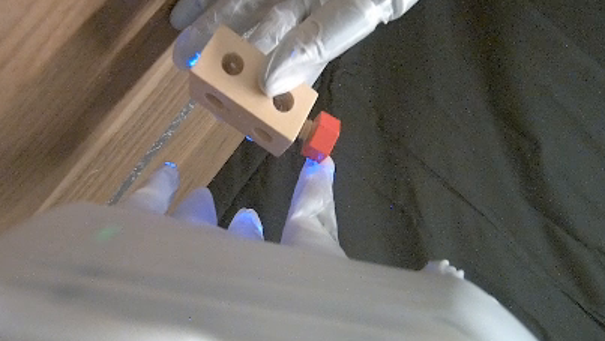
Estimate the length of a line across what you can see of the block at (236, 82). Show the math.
Actual size ≈ 6.0 cm
Opposite edges: (201, 57), (300, 129)
Apparent size = √((300 - 201)² + (129 - 57)²) = 122 px
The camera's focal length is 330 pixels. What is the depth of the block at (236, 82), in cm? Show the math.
Depth = focal length · actual size / apparent size = 330 · 6.0 / 122 = 16.2 cm
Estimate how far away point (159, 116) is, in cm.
32.0
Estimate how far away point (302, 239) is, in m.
0.119
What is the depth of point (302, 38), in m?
0.163
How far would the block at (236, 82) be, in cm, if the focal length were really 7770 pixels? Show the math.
Depth = focal length · actual size / apparent size = 7770 · 6.0 / 122 = 382.1 cm
